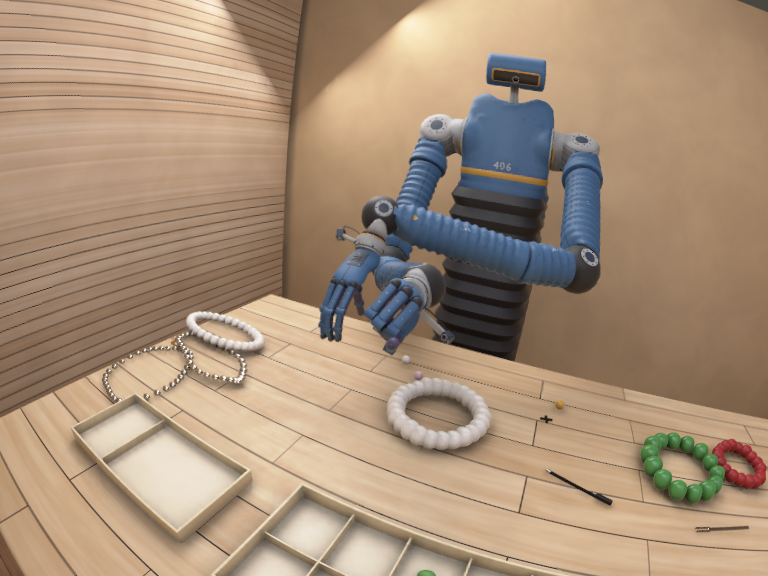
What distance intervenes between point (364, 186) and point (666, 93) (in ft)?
5.423

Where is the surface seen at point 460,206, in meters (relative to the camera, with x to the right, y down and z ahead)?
(0.245, -0.261, 1.212)

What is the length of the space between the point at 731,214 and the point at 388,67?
6.248ft

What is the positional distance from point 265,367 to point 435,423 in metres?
0.402

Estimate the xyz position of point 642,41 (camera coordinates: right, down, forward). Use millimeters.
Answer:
(1212, -1155, 1278)

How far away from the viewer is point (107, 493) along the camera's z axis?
0.428 metres

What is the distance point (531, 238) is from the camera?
116.2 cm

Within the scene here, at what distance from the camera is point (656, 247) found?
1525 millimetres

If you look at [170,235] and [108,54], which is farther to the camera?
[170,235]

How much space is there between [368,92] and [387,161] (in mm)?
407

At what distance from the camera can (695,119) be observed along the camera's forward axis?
4.188 feet

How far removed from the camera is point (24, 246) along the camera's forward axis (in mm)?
947

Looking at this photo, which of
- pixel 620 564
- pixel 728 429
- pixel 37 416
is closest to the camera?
pixel 620 564

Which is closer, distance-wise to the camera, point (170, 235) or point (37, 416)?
point (37, 416)

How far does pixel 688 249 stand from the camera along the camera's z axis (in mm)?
1452

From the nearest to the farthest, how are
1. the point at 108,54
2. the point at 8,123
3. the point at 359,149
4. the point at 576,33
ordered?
the point at 8,123 < the point at 108,54 < the point at 576,33 < the point at 359,149

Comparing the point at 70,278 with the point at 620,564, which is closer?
the point at 620,564

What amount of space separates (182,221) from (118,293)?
456 millimetres

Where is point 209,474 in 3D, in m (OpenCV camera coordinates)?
(-0.272, 0.291, 0.517)

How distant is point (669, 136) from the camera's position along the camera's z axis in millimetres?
1362

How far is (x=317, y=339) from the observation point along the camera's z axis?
101.2 centimetres

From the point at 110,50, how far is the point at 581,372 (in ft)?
8.581

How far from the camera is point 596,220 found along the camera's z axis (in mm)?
899
